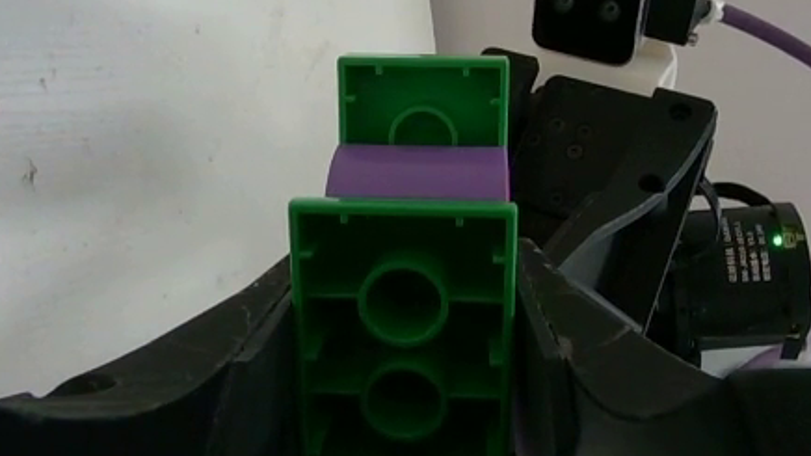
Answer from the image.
[request] Which of the purple brick near x=367, y=170 or the green brick near x=404, y=281 survives longer if the picture is cropped upward from its bottom?
[reply] the purple brick
[request] If the picture were flipped upside down, would the purple brick near x=367, y=170 be above the green brick near x=404, y=281?
[reply] no
